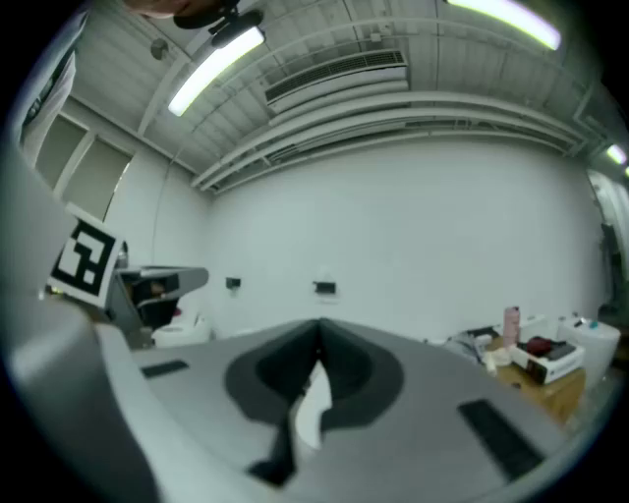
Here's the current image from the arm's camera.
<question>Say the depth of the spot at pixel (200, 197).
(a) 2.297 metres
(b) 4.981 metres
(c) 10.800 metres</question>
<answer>a</answer>
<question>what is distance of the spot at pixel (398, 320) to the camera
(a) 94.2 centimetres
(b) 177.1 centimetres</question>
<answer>a</answer>
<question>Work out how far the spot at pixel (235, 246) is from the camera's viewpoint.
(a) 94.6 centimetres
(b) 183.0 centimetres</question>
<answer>b</answer>
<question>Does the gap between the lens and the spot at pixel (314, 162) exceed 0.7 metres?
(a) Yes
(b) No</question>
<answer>a</answer>
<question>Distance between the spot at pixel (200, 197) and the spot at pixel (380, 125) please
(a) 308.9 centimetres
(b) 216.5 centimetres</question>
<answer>a</answer>
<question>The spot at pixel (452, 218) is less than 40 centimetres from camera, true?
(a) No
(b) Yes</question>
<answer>a</answer>
